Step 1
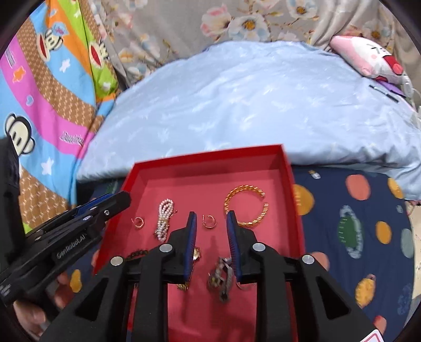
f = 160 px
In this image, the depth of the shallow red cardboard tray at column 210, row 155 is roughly 23 cm.
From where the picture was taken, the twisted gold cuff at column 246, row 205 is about 21 cm away.
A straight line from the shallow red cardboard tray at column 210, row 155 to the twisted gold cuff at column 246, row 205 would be 8 cm long.
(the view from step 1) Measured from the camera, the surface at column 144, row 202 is 26 cm away.
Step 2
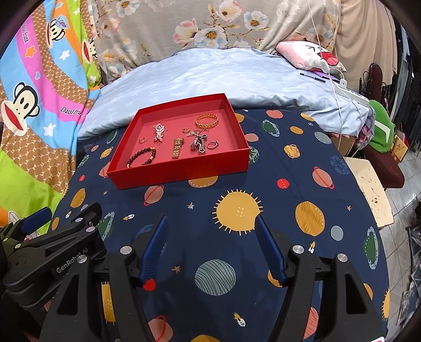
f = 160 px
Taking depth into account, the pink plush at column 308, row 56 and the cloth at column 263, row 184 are 90 cm apart.
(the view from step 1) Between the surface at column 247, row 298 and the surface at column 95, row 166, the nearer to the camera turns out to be the surface at column 247, row 298.
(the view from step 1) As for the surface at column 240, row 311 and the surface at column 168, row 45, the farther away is the surface at column 168, row 45.
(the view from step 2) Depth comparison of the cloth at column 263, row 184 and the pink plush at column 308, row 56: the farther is the pink plush.
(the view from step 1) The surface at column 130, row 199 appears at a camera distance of 16 cm.
